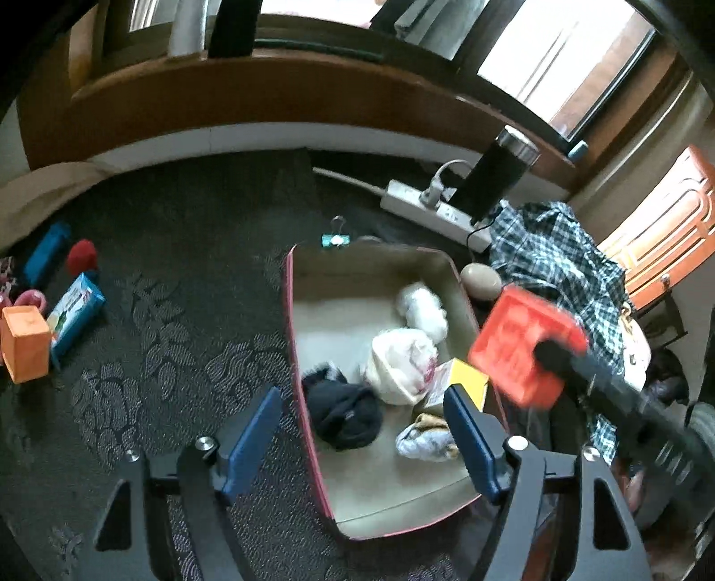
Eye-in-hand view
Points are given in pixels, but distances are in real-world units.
Kindly provide the distance between pixel 564,144 and pixel 132,345. Round it. Tell me briefly.
That's roughly 130 cm.

I need to know: is pixel 132,345 nearer the camera than pixel 564,144 is? Answer yes or no.
yes

Is it the case that pixel 161,335 lies farther from the camera than pixel 447,313? Answer yes or no.
no

Pixel 165,353 and pixel 195,159: which one is nearer to the camera? Tell me briefly.
Pixel 165,353 is nearer the lens.

What depth would a depth sensor at the camera report for pixel 531,359? Round it. Tell me briefly.
It's about 13 cm away.

What's the spatial distance between pixel 531,359 and pixel 161,335? Round it. Tell me briefly.
My estimate is 29 cm.

